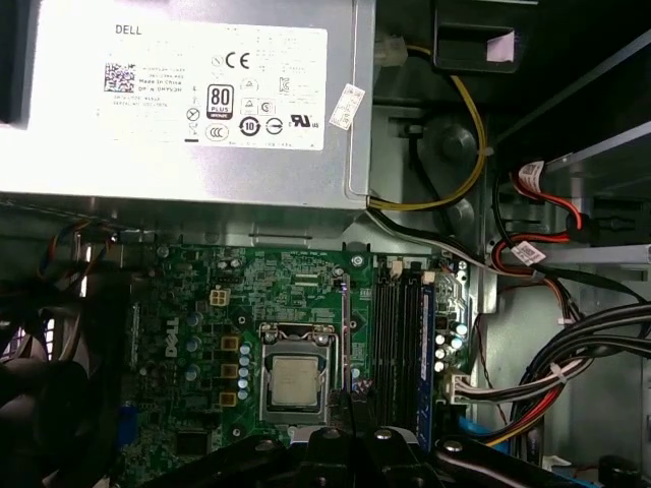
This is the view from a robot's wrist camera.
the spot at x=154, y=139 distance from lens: 13.4 cm
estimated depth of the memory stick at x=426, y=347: 25.4 cm
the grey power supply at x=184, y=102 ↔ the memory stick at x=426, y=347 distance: 19.8 cm
